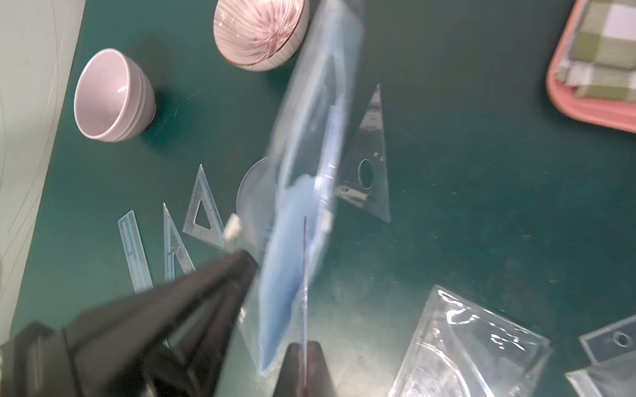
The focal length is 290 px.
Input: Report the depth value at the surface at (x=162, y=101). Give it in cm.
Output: It's roughly 41.7 cm from the lens.
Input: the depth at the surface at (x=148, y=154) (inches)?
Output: Depth: 16.3 in.
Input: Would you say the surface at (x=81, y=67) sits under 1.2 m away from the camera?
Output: Yes
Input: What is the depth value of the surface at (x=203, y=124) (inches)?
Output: It's 15.2 in away.
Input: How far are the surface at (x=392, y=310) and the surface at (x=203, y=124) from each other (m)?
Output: Somewhere around 0.320 m.
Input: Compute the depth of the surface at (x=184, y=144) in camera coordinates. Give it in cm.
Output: Roughly 39.3 cm.
